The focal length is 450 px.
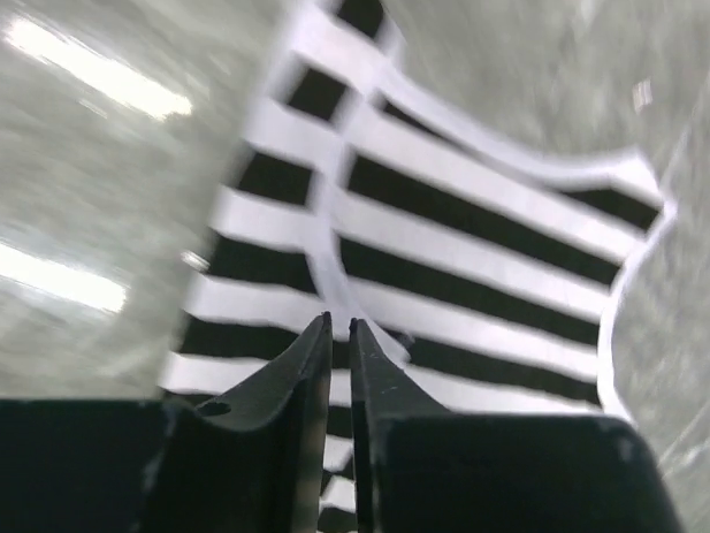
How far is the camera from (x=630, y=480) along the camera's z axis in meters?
0.030

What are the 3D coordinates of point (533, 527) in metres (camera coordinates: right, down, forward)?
(0.011, 0.017, 0.028)

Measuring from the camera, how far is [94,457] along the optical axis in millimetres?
31

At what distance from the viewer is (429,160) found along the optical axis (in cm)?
21.9

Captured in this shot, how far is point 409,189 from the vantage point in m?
0.220

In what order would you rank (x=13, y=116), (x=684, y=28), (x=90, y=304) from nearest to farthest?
(x=13, y=116), (x=90, y=304), (x=684, y=28)

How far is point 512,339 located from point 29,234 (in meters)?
0.244

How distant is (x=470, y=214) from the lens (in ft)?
0.766

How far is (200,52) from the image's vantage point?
179mm

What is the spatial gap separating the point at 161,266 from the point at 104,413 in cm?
17.6

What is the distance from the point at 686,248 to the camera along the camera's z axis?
28.8 cm

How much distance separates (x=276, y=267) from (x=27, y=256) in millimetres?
100

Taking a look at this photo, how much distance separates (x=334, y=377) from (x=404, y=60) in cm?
15.7

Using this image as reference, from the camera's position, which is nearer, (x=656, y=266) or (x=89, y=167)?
(x=89, y=167)

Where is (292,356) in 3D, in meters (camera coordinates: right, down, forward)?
(-0.015, 0.021, 0.106)

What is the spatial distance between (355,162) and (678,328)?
26.2 centimetres

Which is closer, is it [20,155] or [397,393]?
[397,393]

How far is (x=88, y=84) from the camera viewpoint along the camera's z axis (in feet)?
0.560

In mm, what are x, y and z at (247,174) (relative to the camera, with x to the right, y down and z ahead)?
(-46, -40, 196)

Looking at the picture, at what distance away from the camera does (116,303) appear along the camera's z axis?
0.195m

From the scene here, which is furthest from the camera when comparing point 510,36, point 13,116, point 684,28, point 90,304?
point 684,28

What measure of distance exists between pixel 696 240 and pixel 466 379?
18.1cm

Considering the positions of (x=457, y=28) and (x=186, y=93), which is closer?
(x=186, y=93)
